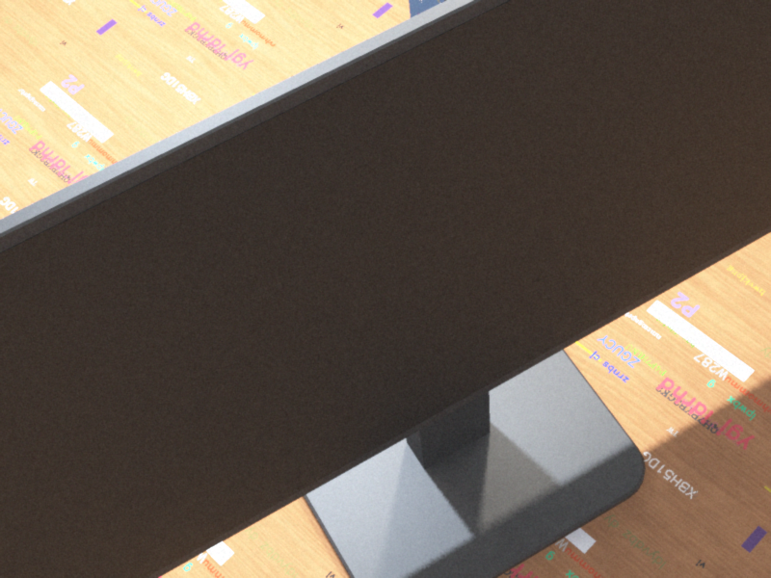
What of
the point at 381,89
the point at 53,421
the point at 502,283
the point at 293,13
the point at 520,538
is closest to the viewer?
the point at 381,89

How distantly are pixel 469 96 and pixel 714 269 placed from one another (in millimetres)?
468

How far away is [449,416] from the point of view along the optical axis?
86.0 centimetres

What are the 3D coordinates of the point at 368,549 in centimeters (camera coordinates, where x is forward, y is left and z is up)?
(88.2, 1.2, -17.9)

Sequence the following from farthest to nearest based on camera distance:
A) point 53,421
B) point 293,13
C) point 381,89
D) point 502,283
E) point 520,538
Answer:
point 293,13
point 520,538
point 502,283
point 53,421
point 381,89

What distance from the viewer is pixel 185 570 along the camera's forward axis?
895mm

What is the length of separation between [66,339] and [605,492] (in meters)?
0.458

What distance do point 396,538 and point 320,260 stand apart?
33.1 centimetres

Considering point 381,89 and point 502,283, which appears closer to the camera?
point 381,89

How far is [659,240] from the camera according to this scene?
79.6 centimetres

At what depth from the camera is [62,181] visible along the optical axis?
107.9cm

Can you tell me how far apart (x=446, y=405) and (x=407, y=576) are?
0.440 ft

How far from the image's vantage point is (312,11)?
3.792 ft

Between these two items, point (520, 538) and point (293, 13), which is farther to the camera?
point (293, 13)

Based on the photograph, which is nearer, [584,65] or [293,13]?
[584,65]

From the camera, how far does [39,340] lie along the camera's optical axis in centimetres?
54.6

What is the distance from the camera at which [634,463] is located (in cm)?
89.8

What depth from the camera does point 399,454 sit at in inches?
36.07

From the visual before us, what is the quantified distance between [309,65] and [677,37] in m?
0.542

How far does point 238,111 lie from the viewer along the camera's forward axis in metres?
0.507

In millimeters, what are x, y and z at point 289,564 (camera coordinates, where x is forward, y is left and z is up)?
(891, 67, -191)

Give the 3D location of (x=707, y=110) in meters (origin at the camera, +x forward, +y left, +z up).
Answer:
(0.701, -0.176, 0.098)
